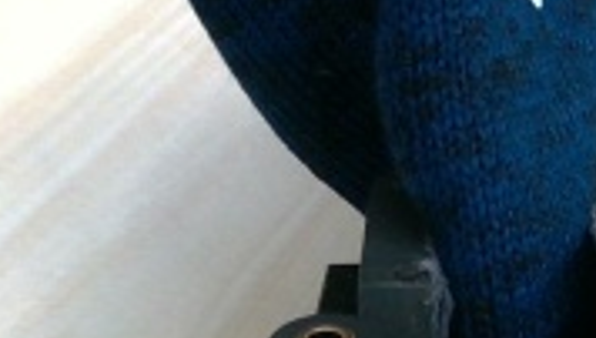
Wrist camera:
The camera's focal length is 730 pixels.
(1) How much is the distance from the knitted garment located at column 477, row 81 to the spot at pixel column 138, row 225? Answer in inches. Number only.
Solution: 6.9
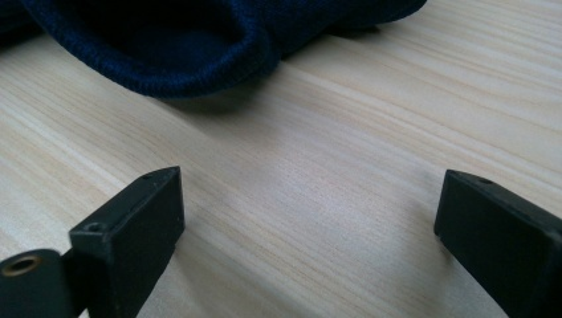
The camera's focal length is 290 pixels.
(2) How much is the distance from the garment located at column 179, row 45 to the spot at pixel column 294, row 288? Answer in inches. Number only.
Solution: 4.4
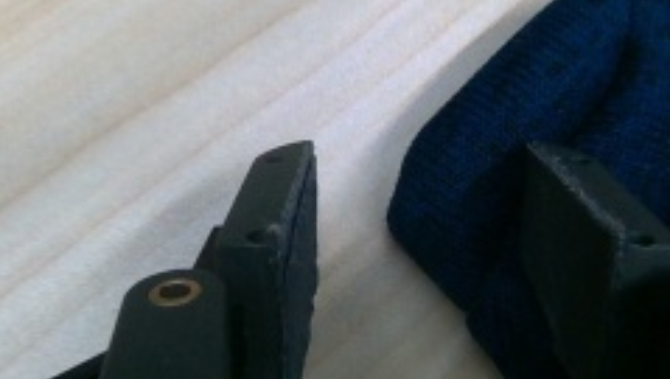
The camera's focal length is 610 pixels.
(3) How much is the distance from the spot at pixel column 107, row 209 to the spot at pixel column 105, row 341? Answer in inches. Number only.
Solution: 1.0
